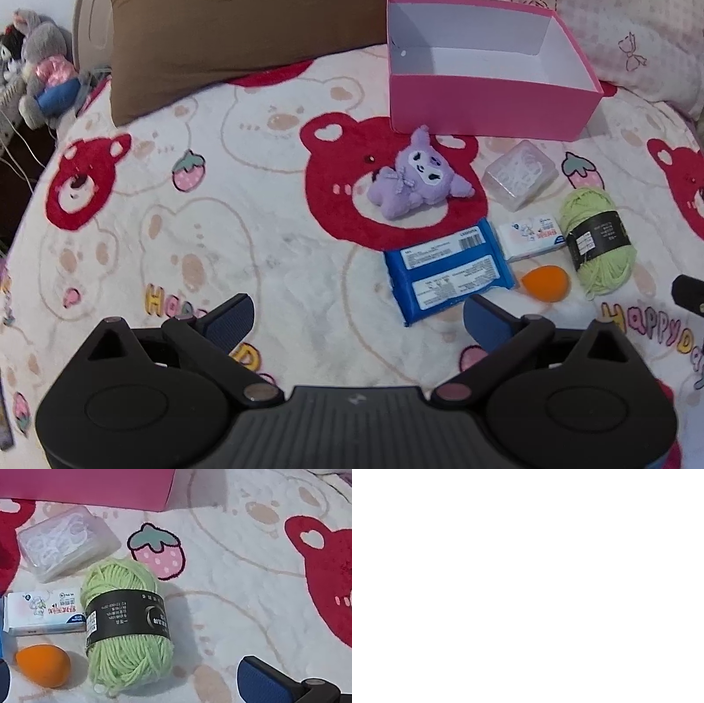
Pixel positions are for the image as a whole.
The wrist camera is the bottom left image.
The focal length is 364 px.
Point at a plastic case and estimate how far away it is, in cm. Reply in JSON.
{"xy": [65, 542], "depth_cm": 35.3}
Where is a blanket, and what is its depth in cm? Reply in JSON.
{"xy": [248, 554], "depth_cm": 37.3}
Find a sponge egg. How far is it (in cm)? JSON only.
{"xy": [43, 666], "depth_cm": 28.3}
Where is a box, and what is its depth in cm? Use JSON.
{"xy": [58, 472], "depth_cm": 35.7}
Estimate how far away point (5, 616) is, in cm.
31.3
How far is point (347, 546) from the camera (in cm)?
38.3
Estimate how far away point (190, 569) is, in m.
0.363
